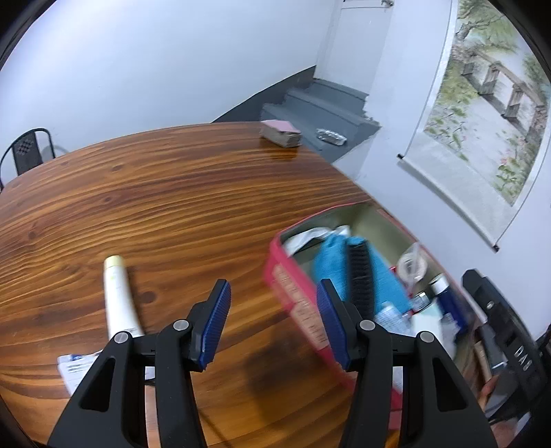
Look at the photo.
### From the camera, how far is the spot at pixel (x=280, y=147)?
51.0 cm

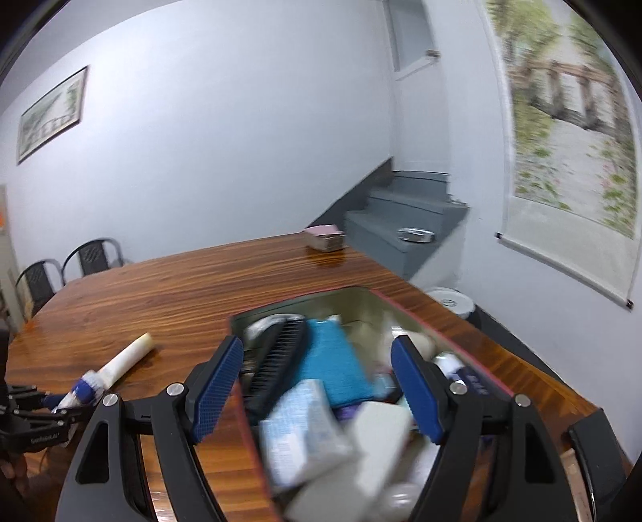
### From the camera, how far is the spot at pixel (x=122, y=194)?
143.5 cm

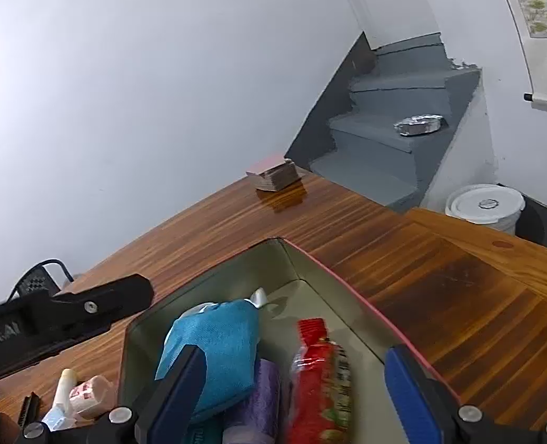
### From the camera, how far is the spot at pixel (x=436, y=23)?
112.1 cm

